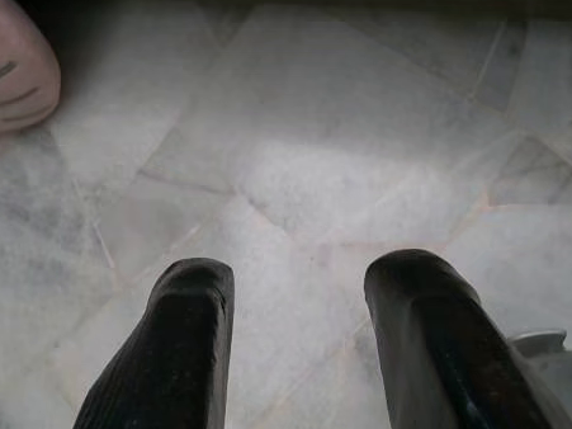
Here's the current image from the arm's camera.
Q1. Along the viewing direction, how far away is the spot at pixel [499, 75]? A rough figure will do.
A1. 67cm

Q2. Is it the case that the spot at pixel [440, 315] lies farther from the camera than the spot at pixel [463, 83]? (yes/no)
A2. no

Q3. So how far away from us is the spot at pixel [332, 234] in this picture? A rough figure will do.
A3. 67cm

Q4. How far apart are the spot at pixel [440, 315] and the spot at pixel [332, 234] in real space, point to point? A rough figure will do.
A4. 60cm

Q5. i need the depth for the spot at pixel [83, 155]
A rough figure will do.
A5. 77cm

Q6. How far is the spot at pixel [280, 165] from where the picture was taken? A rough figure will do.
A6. 70cm

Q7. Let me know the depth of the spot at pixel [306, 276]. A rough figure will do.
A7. 66cm

